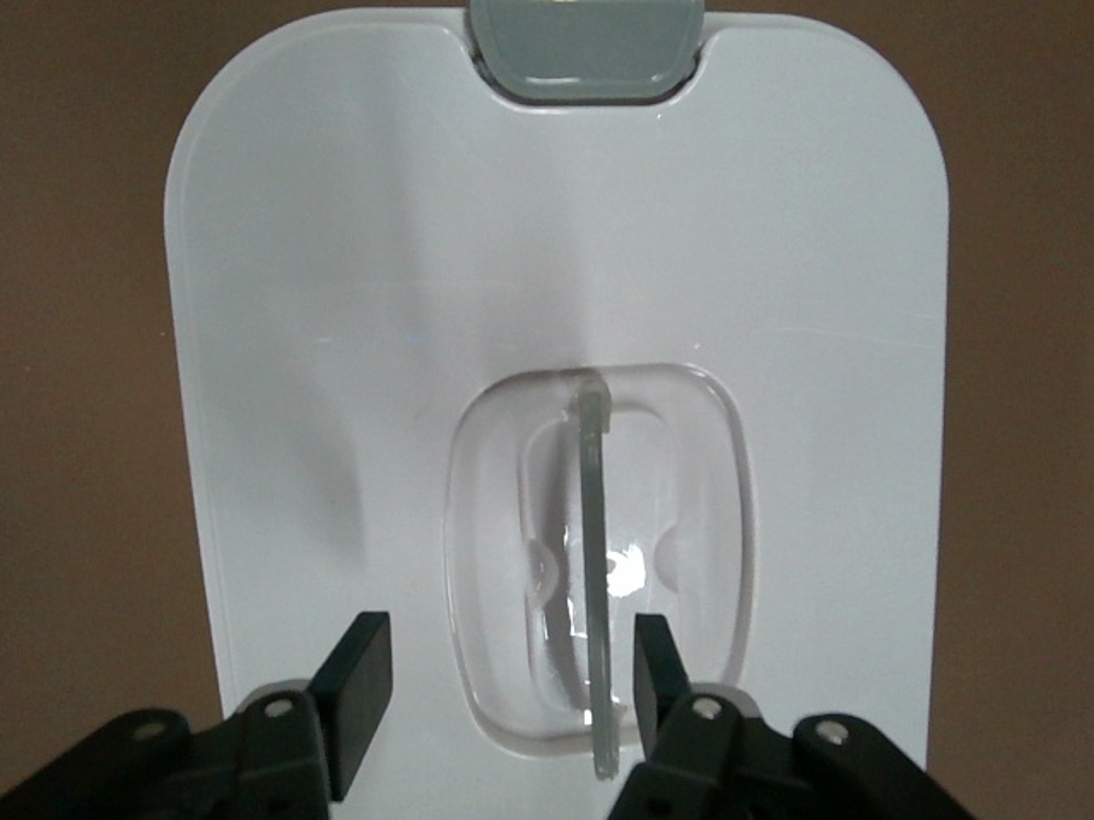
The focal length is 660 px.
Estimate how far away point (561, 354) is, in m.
0.194
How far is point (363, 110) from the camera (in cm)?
17.6
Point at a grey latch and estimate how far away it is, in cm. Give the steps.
Position in the image: (549, 50)
Edges: (481, 52), (696, 52)
Apparent size = 696 - 481 = 215 px
Physical size: about 6.0 cm
Distance = focal length * physical size / apparent size = 660 * 6.0 / 215 = 18.4 cm
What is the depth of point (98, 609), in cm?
33.1
